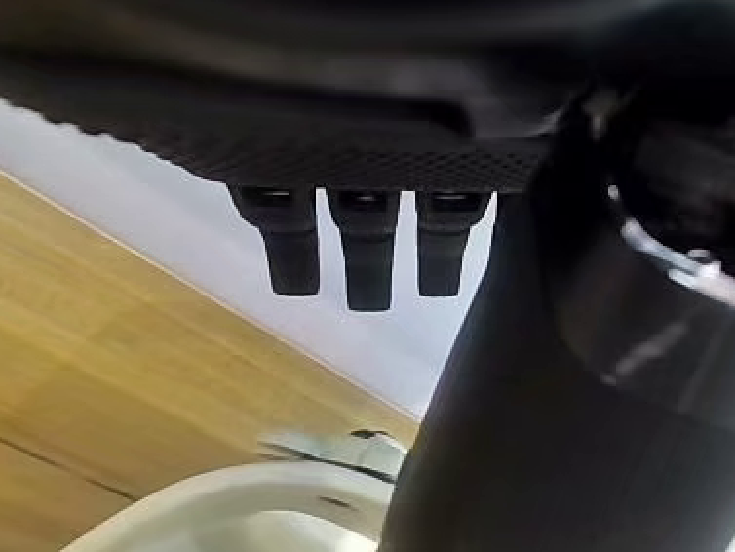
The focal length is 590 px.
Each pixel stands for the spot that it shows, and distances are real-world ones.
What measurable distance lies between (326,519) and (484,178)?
14.2 centimetres

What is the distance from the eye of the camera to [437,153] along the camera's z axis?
6.7cm

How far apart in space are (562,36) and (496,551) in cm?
5.2

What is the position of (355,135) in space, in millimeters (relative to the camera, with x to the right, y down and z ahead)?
(-1, -15, 64)

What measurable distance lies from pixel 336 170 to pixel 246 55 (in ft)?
0.08

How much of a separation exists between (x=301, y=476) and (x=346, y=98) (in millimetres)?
167

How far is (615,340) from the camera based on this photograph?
1.99 inches

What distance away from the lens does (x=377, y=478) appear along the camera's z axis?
18.6 cm

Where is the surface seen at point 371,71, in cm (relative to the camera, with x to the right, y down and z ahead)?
(0.0, -1.8, 5.3)

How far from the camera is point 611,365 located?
0.168 ft

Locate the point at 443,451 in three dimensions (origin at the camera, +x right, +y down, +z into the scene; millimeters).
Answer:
(9, 20, 65)

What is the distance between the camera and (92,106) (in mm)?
61

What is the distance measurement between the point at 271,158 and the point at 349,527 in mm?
131

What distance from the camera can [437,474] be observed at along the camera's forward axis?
0.07 m

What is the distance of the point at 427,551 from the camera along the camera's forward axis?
69 mm

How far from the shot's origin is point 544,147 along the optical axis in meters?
0.06

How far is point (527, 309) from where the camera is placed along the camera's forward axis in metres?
0.06
